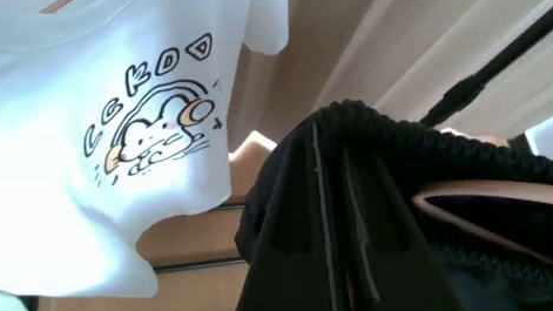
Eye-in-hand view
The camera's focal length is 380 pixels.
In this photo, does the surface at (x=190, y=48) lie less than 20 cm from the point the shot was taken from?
No
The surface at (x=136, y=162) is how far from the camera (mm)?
The camera sees the surface at (x=136, y=162) at a depth of 503 mm.
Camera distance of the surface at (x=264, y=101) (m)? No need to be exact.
The surface at (x=264, y=101) sits 0.98 m from the camera.
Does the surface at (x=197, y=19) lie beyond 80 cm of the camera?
No
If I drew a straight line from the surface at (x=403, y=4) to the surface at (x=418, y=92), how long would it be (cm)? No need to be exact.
Going straight from the surface at (x=403, y=4) to the surface at (x=418, y=92) covers 37 cm.
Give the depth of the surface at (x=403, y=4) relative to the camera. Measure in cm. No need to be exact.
Measured from the camera, the surface at (x=403, y=4) is 67 cm away.
